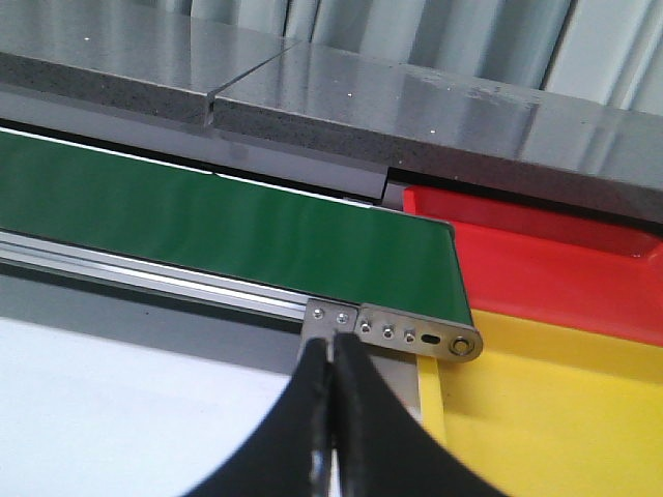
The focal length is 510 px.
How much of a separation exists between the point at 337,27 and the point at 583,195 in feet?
2.504

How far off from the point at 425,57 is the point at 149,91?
2.556 ft

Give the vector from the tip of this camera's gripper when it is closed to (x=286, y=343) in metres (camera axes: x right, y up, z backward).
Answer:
(-0.035, -0.049, -0.270)

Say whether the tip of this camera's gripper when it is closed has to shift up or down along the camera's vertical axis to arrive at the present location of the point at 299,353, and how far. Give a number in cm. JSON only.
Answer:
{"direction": "down", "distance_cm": 4.6}

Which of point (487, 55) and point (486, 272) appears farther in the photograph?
point (487, 55)

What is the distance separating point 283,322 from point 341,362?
0.990 feet

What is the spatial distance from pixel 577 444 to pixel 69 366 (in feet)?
1.102

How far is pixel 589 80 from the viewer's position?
3.752 ft

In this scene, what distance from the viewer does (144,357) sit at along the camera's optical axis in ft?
1.143

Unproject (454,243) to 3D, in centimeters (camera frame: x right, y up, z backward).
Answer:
(10.6, -0.6, -42.7)

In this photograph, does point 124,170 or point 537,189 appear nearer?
point 124,170

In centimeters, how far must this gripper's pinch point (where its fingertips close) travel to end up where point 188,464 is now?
20.8

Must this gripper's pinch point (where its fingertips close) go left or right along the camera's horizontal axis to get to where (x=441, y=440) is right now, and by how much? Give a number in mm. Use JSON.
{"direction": "right", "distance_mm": 61}

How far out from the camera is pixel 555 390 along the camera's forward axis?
1.266ft

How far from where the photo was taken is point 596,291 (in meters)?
0.541

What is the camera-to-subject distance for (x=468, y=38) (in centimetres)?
116.6

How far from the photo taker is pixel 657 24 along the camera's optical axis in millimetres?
1067

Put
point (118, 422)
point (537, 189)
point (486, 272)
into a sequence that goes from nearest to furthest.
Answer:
point (118, 422)
point (486, 272)
point (537, 189)

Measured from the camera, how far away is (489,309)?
41.6 centimetres

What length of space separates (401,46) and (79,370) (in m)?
1.047

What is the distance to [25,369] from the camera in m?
0.322

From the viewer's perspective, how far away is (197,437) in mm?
301

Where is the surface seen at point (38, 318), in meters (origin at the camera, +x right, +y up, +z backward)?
(-0.205, -0.058, -0.364)

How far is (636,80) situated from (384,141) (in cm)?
82.8

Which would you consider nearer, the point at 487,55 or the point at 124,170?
the point at 124,170

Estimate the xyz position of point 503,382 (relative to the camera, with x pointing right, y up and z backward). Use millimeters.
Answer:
(132, -109, -384)

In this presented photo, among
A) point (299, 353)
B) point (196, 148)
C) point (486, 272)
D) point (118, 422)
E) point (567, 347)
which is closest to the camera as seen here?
point (118, 422)
